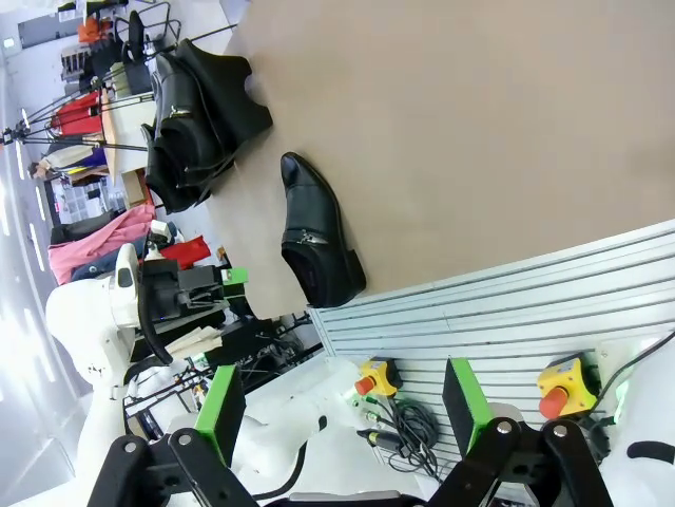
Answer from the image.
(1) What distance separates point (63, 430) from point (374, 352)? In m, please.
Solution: 4.391 m
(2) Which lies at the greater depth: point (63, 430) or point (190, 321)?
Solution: point (63, 430)
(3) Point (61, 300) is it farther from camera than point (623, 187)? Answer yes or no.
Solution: yes
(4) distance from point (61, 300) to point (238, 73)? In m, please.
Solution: 0.511 m
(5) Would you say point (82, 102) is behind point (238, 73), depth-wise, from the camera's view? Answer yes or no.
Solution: yes
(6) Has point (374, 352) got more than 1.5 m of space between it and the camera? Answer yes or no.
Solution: no
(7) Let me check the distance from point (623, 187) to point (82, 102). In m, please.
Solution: 4.164 m
